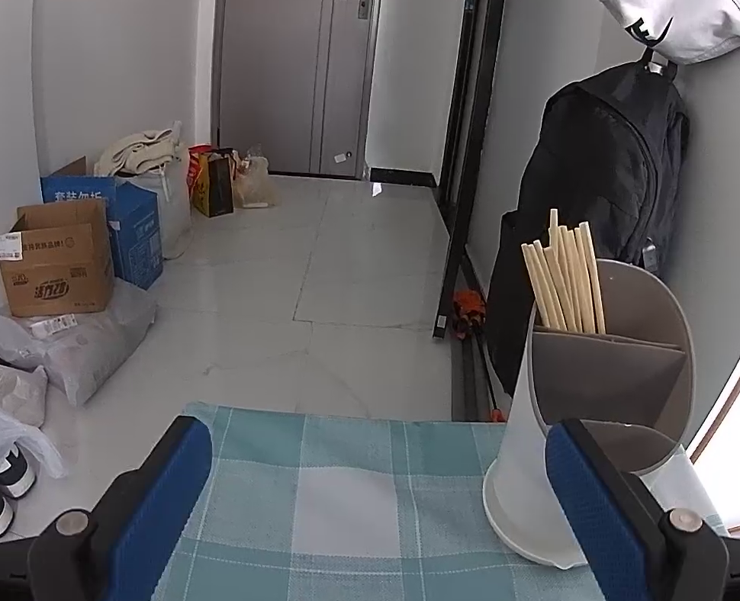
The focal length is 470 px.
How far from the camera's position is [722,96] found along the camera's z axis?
1.249ft

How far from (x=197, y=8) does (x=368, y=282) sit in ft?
5.689

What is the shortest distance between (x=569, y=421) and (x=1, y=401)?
3.384 ft

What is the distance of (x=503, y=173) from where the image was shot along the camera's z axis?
125.5cm

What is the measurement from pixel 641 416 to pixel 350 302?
1.147 meters

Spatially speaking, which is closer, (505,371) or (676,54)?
(676,54)

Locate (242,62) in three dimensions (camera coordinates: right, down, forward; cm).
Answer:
(-67.8, -125.9, 219.6)

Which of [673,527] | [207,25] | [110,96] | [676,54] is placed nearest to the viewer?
[673,527]

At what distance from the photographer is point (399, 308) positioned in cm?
137.3

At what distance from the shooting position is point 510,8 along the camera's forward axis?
1149 millimetres

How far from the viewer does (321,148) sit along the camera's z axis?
8.023 ft

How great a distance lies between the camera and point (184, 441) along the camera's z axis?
3.80 inches

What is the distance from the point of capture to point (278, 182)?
2.323 m

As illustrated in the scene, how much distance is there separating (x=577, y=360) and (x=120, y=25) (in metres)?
1.766

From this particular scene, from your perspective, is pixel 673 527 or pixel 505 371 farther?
pixel 505 371

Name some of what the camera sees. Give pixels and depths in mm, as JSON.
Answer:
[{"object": "teal-and-white checked cloth", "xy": [347, 553], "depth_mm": 271}, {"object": "pale wooden chopsticks", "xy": [564, 282], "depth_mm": 267}]

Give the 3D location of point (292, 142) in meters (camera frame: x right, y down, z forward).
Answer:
(-0.421, -0.858, 2.429)

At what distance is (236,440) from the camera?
13.55 inches
